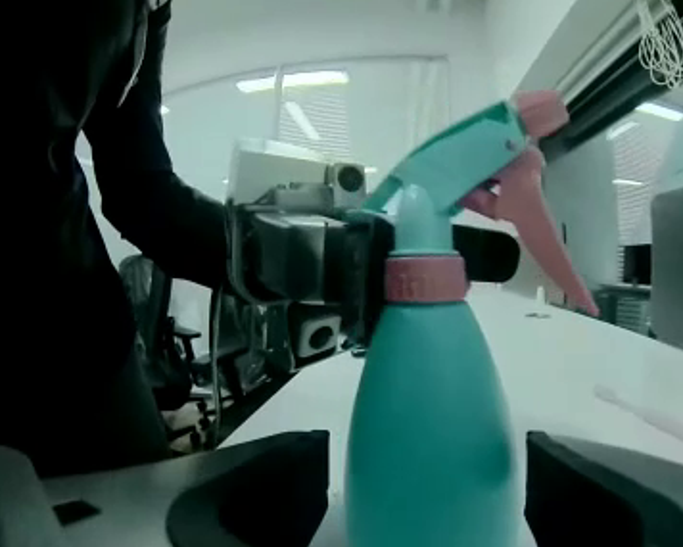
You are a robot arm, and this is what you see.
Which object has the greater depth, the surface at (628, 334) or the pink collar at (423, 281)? the surface at (628, 334)
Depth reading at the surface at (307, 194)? around 176 millimetres
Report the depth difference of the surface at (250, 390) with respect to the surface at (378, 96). around -669 millimetres
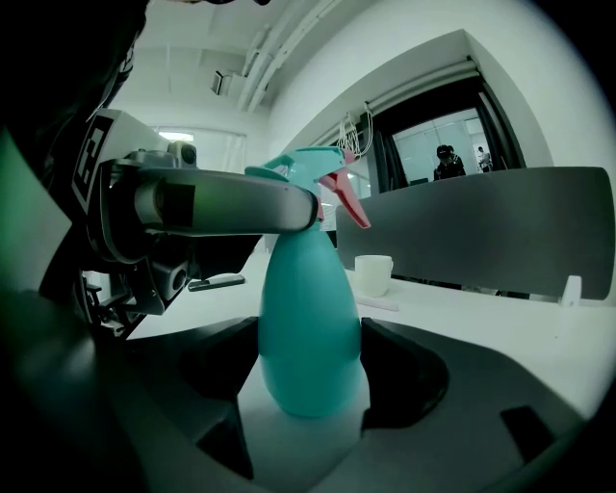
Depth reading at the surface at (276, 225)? around 67 millimetres
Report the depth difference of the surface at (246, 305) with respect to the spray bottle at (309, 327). around 199 millimetres
